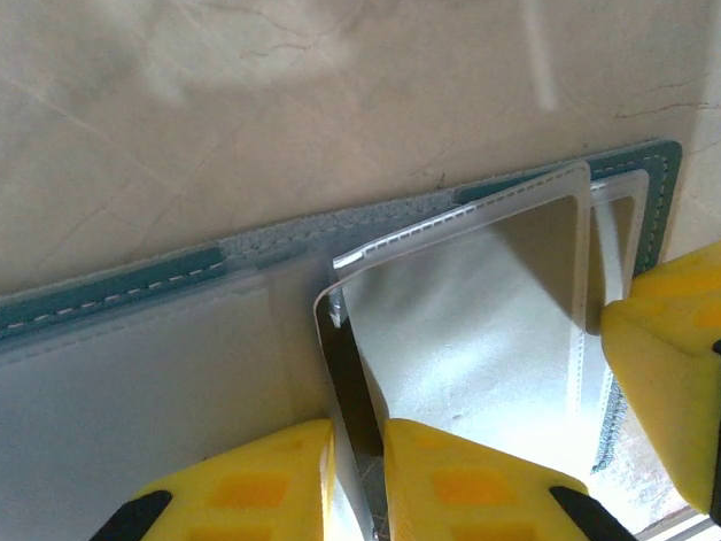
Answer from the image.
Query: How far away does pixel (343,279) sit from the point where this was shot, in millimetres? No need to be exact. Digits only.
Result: 80
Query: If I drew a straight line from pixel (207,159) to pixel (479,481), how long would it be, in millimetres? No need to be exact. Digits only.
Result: 65
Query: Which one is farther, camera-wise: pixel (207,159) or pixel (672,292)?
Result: pixel (672,292)
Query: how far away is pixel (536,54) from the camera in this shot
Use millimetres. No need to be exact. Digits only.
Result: 80
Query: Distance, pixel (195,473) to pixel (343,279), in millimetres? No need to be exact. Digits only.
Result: 38
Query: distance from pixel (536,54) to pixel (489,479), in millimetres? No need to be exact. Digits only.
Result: 72
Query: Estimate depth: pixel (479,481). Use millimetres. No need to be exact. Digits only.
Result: 70
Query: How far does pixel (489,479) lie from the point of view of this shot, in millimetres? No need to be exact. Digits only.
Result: 69
